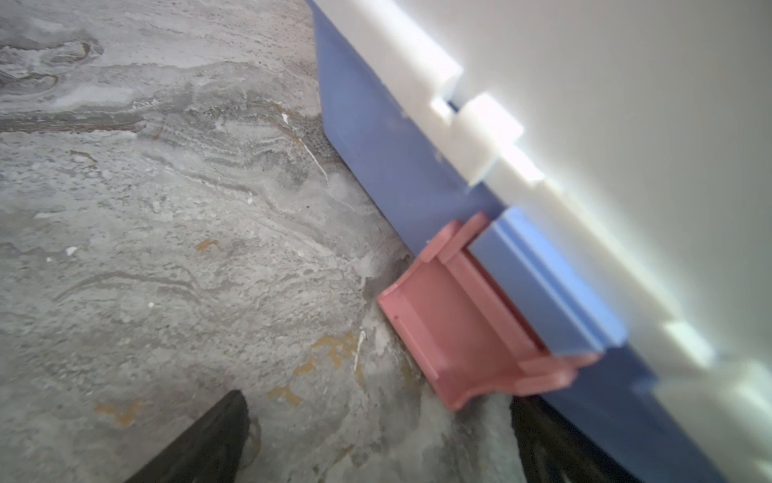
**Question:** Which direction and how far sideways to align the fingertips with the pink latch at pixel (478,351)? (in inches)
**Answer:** Something like 1.3 inches to the right.

